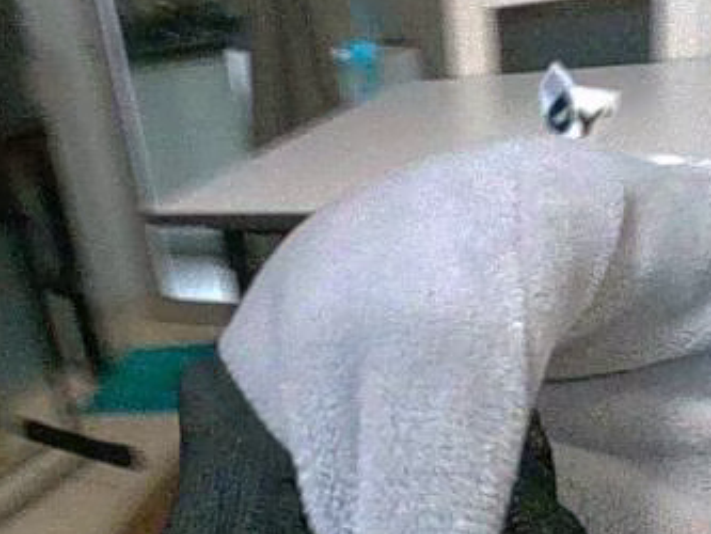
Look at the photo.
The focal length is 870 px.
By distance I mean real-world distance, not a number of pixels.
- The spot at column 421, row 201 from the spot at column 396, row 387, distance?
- 2.3 centimeters
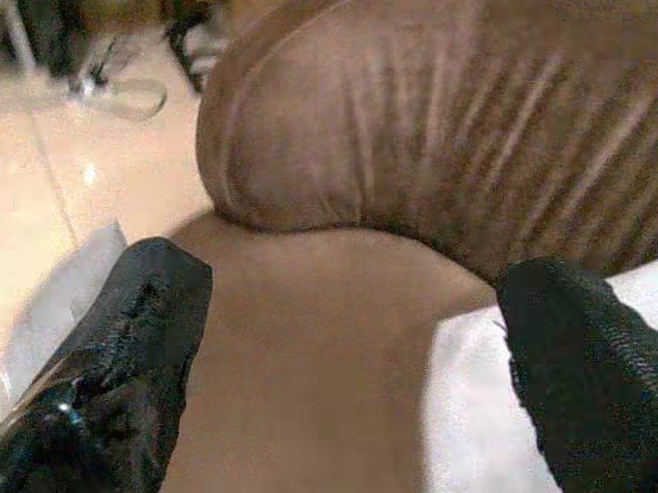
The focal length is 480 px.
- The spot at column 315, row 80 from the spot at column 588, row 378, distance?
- 52.5 centimeters
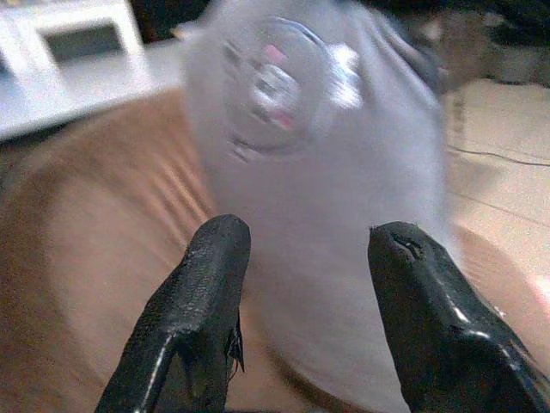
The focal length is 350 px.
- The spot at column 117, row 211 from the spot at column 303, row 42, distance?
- 37.2 centimeters
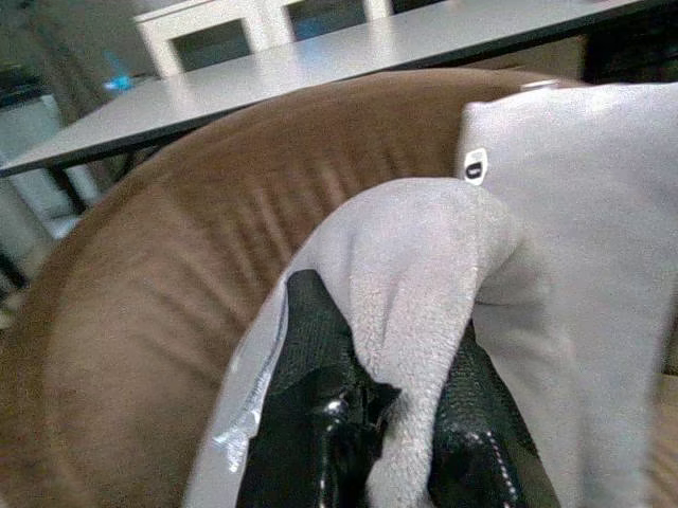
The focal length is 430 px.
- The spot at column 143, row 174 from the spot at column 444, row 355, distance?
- 58.8 centimeters
